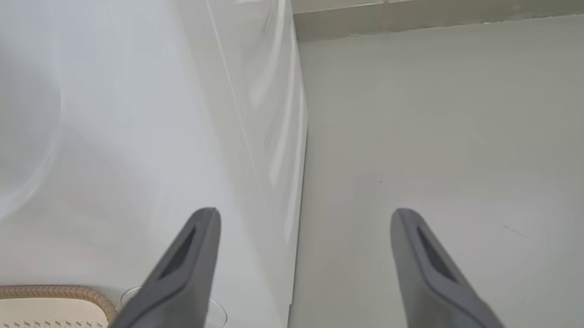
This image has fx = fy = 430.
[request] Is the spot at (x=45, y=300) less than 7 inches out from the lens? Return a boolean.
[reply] false
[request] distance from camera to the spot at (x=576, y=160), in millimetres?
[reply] 656 millimetres
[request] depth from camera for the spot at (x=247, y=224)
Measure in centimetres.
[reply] 35.3 centimetres
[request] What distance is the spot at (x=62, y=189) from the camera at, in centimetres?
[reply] 33.7 centimetres
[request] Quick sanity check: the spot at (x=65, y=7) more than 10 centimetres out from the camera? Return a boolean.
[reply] true
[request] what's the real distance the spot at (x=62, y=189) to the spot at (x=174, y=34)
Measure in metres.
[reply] 0.173 metres
